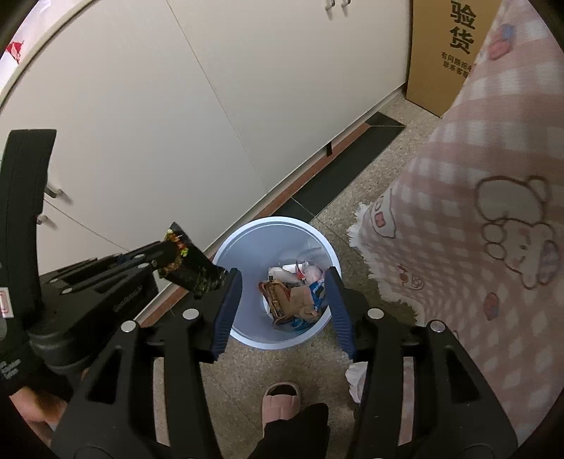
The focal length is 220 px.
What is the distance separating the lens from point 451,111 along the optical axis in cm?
9.2

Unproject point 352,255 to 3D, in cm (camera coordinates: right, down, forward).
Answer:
(20.4, 11.4, 61.7)

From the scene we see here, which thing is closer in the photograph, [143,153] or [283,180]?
[143,153]

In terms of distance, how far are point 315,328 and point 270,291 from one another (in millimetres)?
259

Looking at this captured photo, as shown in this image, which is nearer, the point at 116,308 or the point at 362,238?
the point at 116,308

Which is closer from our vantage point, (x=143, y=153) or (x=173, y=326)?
(x=173, y=326)

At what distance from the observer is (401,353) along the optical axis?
0.054 m

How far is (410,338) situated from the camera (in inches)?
2.48

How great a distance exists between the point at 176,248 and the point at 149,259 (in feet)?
0.132

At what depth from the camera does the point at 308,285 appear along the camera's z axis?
55.0cm

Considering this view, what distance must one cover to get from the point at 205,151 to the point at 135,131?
0.546ft

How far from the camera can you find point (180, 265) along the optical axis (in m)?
0.169

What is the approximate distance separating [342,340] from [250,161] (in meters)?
0.517

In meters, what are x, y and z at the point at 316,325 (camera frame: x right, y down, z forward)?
(0.055, 0.178, 0.324)

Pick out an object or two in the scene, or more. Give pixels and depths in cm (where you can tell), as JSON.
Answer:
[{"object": "checked pink cloth", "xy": [475, 211]}, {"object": "bin", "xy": [243, 257], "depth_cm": 48.6}, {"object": "pink slipper", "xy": [282, 397], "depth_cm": 42.6}]

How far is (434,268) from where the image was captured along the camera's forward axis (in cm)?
18.2

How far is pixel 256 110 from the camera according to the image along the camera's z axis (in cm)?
45.0

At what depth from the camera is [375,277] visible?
355 mm
